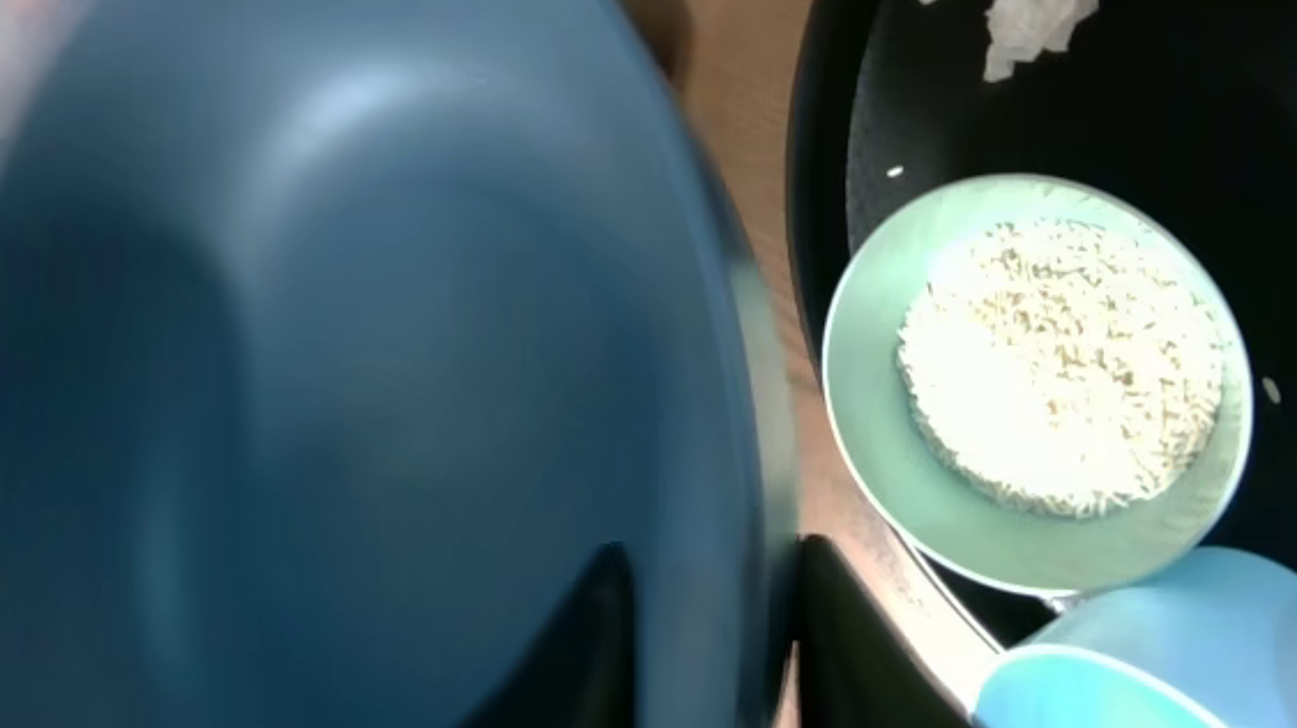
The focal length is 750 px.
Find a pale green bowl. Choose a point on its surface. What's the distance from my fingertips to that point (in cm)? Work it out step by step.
Where the fingertips would meet: pixel (712, 603), depth ≈ 9.5 cm
Pale green bowl: pixel (1030, 554), depth ≈ 22.6 cm
Ahead = object depth - fingertip depth = 22.6 - 9.5 = 13.1 cm
Right of the fingertips ≈ 9.6 cm
Down from the fingertips ≈ 3.4 cm
Total distance = sqrt(ahead^2 + right^2 + down^2) = sqrt(13.1^2 + 9.6^2 + 3.4^2) = 16.6 cm
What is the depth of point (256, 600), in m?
0.16
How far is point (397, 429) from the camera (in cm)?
15.1
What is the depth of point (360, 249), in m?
0.16
